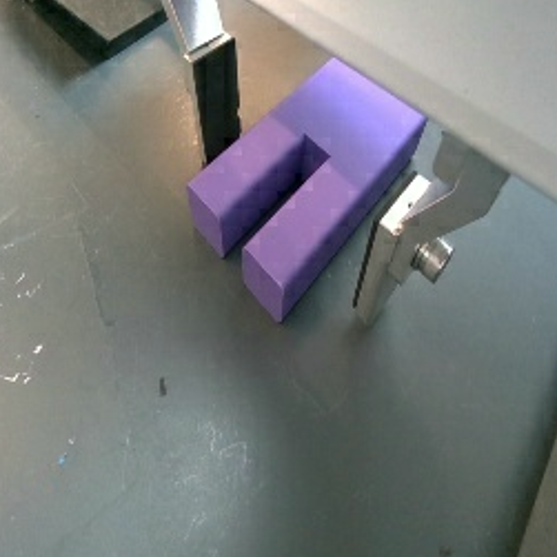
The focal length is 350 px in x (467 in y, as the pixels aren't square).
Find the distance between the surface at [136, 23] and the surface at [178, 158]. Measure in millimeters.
about 85 mm
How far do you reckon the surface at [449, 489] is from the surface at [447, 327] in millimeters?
about 46 mm
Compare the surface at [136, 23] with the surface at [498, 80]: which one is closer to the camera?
the surface at [498, 80]
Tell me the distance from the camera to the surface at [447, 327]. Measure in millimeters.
about 138 mm
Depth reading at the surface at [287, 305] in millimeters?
about 129 mm
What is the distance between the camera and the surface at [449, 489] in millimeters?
about 114 mm
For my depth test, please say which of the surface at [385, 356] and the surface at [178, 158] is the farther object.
the surface at [178, 158]
